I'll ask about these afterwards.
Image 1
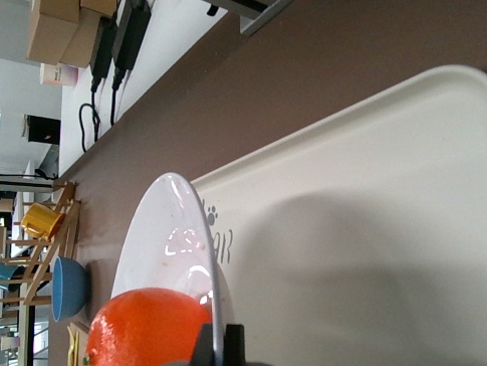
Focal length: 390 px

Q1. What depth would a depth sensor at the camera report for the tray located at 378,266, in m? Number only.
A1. 0.213

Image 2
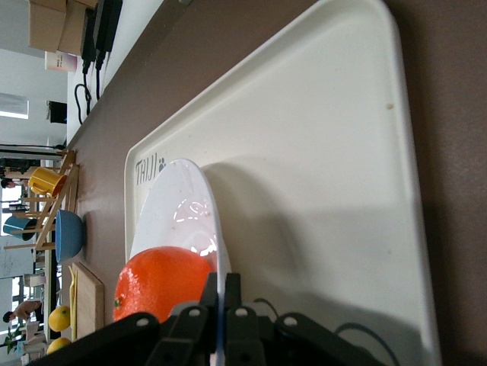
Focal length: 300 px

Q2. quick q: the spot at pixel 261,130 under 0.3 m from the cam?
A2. Yes

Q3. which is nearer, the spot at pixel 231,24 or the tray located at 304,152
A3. tray located at 304,152

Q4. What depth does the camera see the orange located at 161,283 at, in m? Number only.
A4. 0.173

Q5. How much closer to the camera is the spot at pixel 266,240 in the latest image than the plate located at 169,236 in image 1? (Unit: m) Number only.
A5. 0.072

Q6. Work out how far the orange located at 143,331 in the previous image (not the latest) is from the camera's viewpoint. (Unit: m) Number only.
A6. 0.177

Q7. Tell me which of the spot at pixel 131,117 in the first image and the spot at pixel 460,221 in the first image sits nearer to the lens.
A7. spot at pixel 460,221 in the first image

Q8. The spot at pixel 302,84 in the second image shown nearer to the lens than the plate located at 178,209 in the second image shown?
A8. Yes

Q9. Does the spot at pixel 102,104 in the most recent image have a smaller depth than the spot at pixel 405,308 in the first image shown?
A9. No

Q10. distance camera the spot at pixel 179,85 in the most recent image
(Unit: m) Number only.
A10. 0.306

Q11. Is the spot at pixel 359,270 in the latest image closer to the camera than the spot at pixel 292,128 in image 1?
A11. Yes

